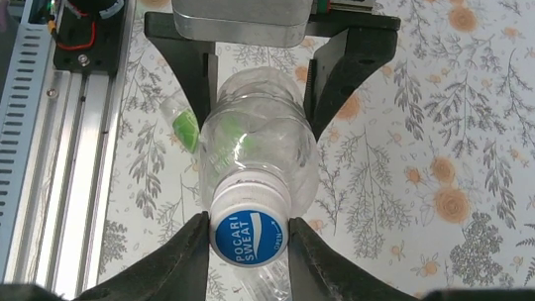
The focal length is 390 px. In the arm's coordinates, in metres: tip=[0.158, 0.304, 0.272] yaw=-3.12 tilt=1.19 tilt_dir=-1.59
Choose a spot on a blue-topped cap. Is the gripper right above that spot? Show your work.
Blue-topped cap: at (250, 235)
Spot straight below the gripper: (249, 225)
Gap right in the picture ≈ 0.000 m
Gap up in the picture ≈ -0.005 m
Picture right, in the arm's axes = (cos(yaw), sin(yaw)) = (cos(-3.12), sin(-3.12)) = (-1.000, -0.022)
Picture up, in the arm's axes = (-sin(yaw), cos(yaw)) = (0.022, -1.000)
Move = gap right * picture right + gap up * picture up = 0.000 * (-1.000, -0.022) + (-0.005) * (0.022, -1.000) = (0.000, 0.005) m
Target = tip + move = (0.158, 0.304) + (0.000, 0.005) = (0.158, 0.309) m
Length of the move = sqrt(0.000^2 + 0.005^2) = 0.005 m
Lined up (within 0.02 m)? 0.005 < 0.02, so yes
